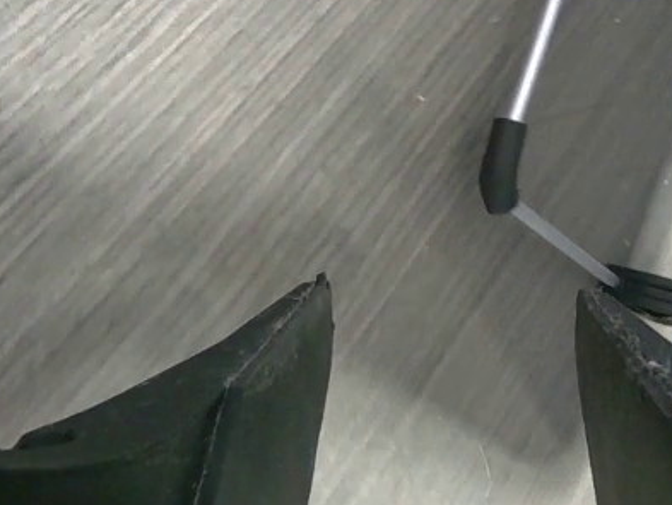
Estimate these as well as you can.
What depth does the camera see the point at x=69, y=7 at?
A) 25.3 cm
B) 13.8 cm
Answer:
B
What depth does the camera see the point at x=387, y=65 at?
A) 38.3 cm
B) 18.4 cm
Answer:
B
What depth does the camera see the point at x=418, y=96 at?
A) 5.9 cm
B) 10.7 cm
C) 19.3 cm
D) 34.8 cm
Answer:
C
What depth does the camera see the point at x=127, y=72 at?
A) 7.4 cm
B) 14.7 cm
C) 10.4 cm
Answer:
B
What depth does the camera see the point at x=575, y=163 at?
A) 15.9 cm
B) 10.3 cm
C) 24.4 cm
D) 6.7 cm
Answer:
C
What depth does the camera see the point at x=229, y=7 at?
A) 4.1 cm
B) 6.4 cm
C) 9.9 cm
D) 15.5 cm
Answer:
D
